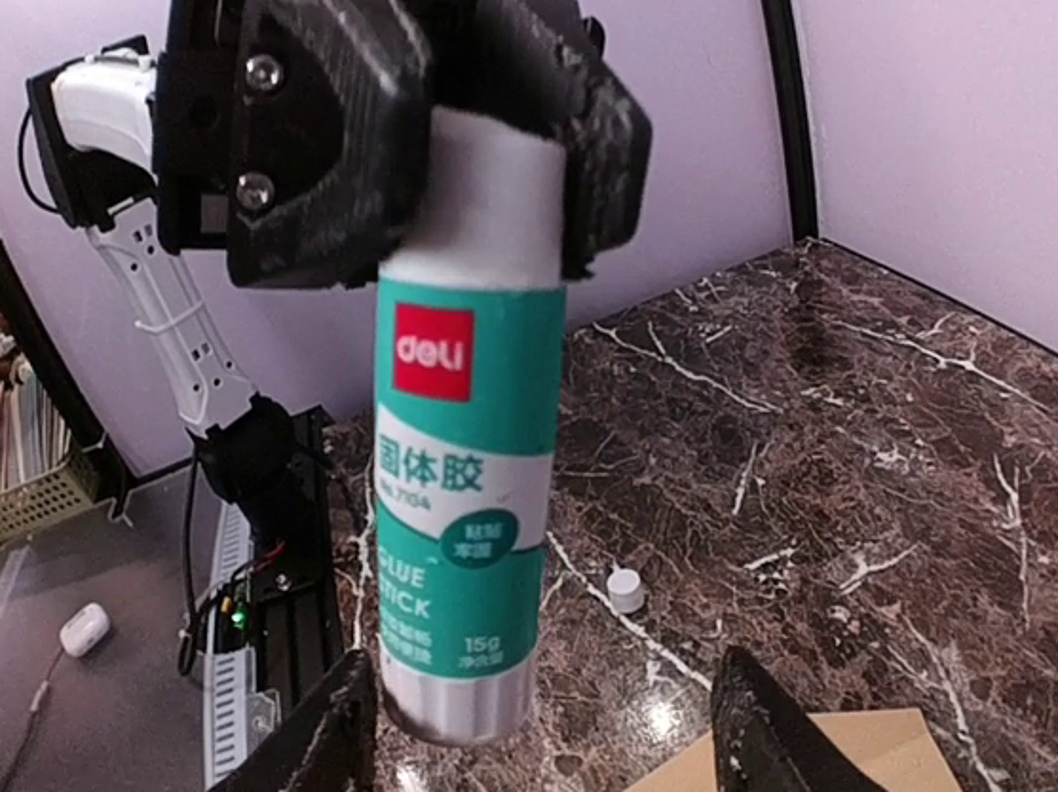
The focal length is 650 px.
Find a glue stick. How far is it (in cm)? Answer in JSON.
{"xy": [470, 339], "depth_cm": 6.7}
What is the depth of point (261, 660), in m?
0.450
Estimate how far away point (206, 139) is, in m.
0.118
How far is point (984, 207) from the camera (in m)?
0.575
